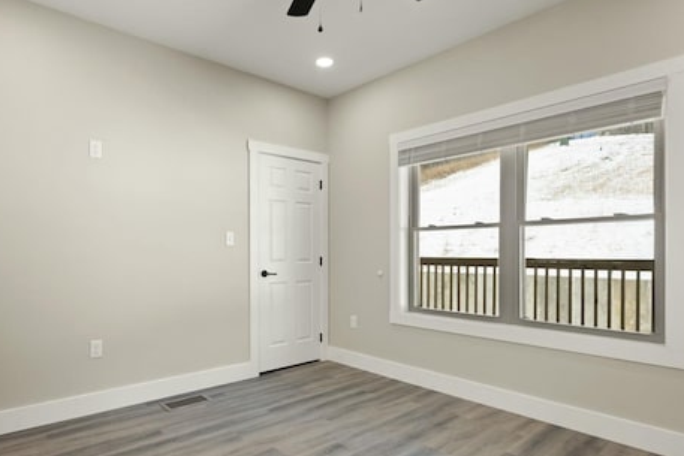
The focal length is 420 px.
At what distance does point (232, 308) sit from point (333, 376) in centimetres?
118

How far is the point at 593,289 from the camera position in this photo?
3.21m

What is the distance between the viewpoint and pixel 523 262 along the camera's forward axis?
3366 millimetres

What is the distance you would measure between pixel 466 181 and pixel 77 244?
319 cm

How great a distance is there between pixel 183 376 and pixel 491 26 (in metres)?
3.76

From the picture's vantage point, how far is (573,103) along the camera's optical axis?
3057 mm

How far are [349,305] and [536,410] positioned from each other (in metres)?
2.02

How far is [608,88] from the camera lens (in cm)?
290

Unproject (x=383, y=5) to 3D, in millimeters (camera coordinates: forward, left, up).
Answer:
(3085, -276, 1537)

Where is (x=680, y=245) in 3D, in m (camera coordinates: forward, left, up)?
(2.59, -1.96, -0.12)

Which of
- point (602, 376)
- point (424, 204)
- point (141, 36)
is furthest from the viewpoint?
point (424, 204)

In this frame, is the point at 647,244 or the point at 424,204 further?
the point at 424,204

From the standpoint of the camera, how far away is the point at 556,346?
3.03 metres

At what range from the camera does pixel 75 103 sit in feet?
10.0

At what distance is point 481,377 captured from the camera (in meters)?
3.40

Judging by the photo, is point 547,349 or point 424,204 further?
point 424,204

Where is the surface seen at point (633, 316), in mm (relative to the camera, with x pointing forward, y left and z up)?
(3011, -2001, -624)

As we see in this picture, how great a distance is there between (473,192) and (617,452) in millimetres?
2108

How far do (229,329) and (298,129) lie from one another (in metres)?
2.20

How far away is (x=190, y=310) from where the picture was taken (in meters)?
3.57

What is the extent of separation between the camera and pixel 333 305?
15.3ft

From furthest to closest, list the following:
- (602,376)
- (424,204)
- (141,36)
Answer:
(424,204), (141,36), (602,376)

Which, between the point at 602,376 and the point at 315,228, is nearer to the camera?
the point at 602,376
